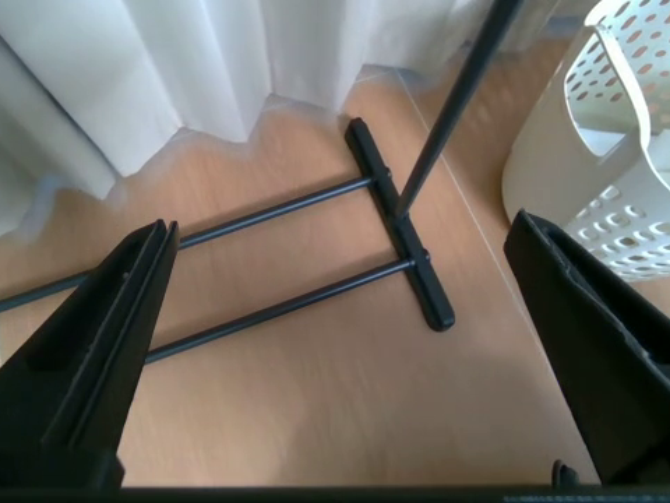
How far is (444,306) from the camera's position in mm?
745

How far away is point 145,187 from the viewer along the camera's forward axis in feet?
2.645

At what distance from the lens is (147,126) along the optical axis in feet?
2.342

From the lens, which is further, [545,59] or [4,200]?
[545,59]

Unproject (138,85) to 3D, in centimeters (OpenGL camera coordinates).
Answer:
(-28.4, 24.0, -64.6)

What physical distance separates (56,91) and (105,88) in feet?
0.234

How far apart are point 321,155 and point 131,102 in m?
0.338

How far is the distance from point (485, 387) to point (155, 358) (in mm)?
517

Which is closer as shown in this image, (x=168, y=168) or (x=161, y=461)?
(x=161, y=461)

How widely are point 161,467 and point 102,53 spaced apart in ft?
1.899

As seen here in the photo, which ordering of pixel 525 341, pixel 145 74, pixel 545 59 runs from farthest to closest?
pixel 545 59 > pixel 525 341 > pixel 145 74

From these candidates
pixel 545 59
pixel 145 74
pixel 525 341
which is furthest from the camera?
pixel 545 59

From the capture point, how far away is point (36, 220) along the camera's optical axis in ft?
2.532

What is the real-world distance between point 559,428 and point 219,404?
51.9cm

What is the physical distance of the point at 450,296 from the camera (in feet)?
2.548

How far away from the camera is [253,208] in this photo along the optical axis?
2.654 feet

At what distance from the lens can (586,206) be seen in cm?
59.7

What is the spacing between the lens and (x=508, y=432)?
0.710 meters

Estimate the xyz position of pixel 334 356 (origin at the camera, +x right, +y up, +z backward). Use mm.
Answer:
(-2, -166, -732)

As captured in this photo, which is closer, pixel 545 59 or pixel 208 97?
pixel 208 97

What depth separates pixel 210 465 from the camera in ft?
2.189

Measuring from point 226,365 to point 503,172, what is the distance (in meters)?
0.595

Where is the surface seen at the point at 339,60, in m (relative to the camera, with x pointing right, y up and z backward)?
(0.006, 0.297, -0.713)
